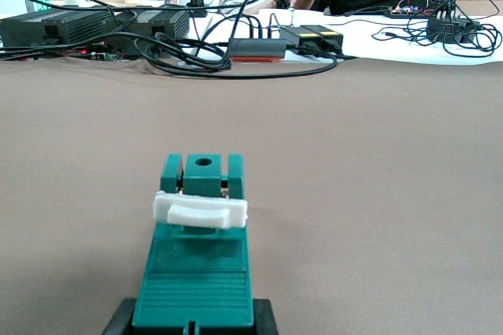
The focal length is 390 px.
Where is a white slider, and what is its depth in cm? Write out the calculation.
Position in the image: (197, 211)
Edges: (152, 206), (247, 216)
Size in the image = √((247 − 152)² + (216 − 206)²) = 96 px
True size ≈ 3.8 cm
Distance = focal length × true size ÷ size in the image = 390 × 3.8 ÷ 96 = 15.4 cm
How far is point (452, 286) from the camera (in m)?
0.19
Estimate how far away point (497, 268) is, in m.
0.20
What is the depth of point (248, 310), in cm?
14.0
